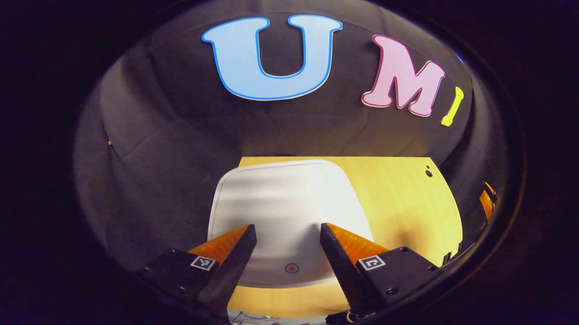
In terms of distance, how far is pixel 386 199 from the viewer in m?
0.487

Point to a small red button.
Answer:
(292, 268)

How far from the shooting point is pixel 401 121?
401 mm

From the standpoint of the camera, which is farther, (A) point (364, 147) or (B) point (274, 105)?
(A) point (364, 147)

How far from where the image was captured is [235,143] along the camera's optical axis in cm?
51.1

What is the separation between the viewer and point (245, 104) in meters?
0.360

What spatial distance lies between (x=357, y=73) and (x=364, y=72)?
0.024m

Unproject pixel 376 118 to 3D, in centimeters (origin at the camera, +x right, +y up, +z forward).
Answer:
(29.2, 18.7, 40.3)

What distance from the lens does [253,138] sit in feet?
1.619

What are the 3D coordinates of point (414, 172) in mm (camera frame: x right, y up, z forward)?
(668, -37, 571)

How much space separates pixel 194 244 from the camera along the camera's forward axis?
0.654m

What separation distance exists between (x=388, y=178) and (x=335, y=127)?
384 mm

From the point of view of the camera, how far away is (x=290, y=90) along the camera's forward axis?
1.071 ft

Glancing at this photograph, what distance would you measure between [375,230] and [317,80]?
56.0cm

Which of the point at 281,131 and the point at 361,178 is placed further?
the point at 361,178

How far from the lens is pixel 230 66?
0.799ft

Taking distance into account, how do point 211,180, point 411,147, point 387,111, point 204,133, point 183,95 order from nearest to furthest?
point 183,95 < point 387,111 < point 204,133 < point 411,147 < point 211,180

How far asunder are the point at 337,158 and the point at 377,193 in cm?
26.2
